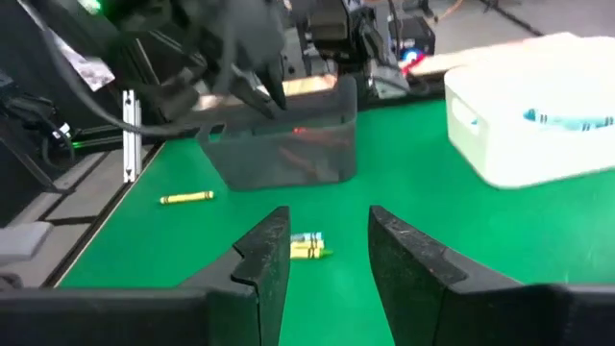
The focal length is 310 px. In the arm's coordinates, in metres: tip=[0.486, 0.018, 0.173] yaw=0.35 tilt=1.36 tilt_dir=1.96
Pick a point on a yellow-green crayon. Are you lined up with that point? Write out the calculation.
Yellow-green crayon: pixel (202, 196)
Spot straight below the gripper: below the picture
Error right in the picture ~ -0.182 m
Error up in the picture ~ 0.248 m
Picture right, in the arm's axes = (cos(yaw), sin(yaw)) = (cos(0.35), sin(0.35)) = (0.939, 0.343)
Picture up, in the arm's axes = (-sin(yaw), cos(yaw)) = (-0.343, 0.939)
Move = error right * picture right + error up * picture up = -0.182 * (0.939, 0.343) + 0.248 * (-0.343, 0.939) = (-0.256, 0.170) m
Goal = tip + move = (0.486, 0.018) + (-0.256, 0.170) = (0.230, 0.188) m
Distance to move = sqrt((-0.256)**2 + 0.170**2) = 0.307 m
Lined up (within 0.02 m)? 0.307 >= 0.02, so no
